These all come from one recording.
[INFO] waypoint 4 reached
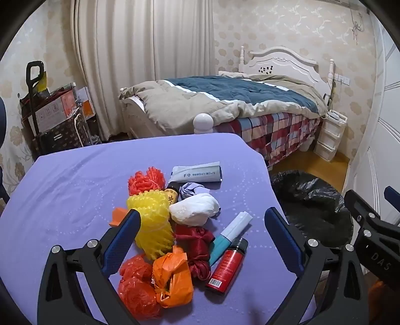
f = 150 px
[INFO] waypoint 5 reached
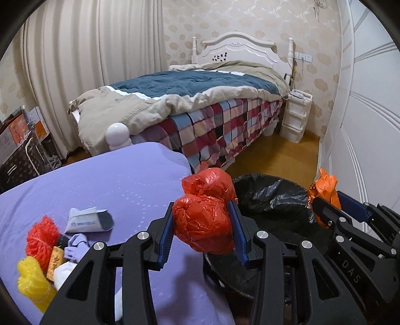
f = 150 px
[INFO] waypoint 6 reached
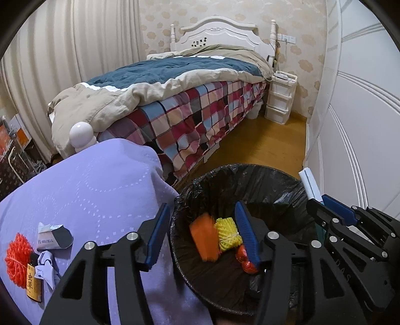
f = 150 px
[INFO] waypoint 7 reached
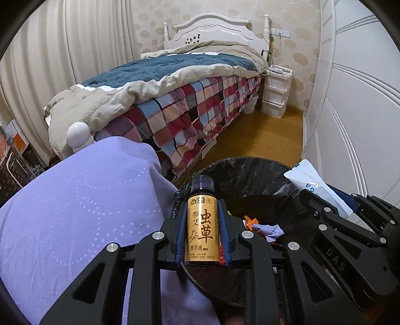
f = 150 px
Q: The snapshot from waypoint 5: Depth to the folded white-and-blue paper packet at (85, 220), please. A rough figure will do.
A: 137 millimetres
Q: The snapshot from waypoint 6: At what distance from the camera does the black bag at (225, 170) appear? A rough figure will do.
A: 294 millimetres
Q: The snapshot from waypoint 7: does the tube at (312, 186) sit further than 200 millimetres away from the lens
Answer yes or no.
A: No
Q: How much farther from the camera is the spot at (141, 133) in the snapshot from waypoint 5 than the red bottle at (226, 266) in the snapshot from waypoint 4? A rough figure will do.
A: 261 millimetres
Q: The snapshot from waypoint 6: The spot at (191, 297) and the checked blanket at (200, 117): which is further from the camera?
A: The checked blanket at (200, 117)
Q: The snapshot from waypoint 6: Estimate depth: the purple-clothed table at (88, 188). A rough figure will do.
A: 170 millimetres
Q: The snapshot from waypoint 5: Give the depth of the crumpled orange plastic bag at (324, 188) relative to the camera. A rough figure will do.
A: 122 millimetres
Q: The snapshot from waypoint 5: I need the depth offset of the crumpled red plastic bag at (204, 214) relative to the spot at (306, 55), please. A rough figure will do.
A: -1042 millimetres
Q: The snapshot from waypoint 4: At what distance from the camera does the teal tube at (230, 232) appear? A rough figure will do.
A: 178 millimetres
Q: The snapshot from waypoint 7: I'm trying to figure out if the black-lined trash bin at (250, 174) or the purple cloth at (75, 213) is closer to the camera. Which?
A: The purple cloth
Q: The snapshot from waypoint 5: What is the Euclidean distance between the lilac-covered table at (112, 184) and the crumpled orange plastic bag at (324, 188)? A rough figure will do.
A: 288 millimetres
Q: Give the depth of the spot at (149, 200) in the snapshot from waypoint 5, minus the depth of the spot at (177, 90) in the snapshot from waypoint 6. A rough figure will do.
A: -295 millimetres
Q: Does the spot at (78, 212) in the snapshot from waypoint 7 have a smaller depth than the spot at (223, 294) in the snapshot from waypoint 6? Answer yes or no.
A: Yes
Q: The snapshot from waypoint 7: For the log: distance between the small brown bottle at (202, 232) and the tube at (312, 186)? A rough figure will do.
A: 126 millimetres
